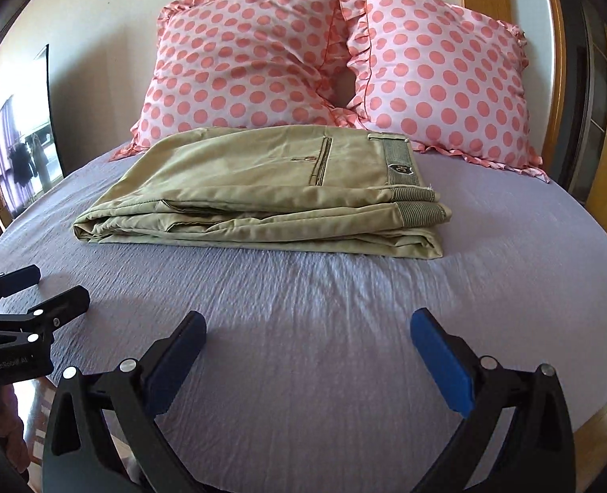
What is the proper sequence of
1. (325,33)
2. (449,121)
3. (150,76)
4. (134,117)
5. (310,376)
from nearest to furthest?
(310,376) < (449,121) < (325,33) < (150,76) < (134,117)

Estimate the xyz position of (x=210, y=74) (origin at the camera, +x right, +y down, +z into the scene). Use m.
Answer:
(-0.181, -0.329, 0.362)

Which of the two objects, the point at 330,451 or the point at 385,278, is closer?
the point at 330,451

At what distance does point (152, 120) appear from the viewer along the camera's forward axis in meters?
0.38

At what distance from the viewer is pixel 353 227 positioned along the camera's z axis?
146mm

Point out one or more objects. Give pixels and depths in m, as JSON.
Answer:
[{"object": "pants", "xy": [261, 189], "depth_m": 0.155}, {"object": "bed", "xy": [309, 341], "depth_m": 0.112}]

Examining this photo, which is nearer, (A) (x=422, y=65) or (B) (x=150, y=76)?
(A) (x=422, y=65)

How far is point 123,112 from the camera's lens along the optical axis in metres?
0.55

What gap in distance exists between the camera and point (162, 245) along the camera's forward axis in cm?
16.9

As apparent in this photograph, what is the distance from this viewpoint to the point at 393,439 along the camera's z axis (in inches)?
2.84

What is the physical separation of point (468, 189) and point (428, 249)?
0.17 metres

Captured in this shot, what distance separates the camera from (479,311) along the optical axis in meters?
0.12

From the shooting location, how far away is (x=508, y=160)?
12.82 inches

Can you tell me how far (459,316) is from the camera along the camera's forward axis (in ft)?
0.38

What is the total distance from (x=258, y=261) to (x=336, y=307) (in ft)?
0.20

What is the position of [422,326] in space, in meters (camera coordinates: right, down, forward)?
(0.053, 0.036, 0.096)

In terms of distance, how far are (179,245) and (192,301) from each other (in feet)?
0.19

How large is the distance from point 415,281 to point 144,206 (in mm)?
192
